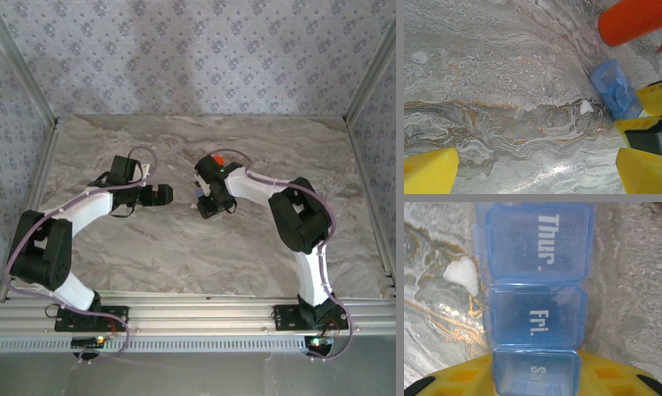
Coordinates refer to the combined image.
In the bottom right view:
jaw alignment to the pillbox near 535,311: 0.0 centimetres to the left, 3.9 centimetres up
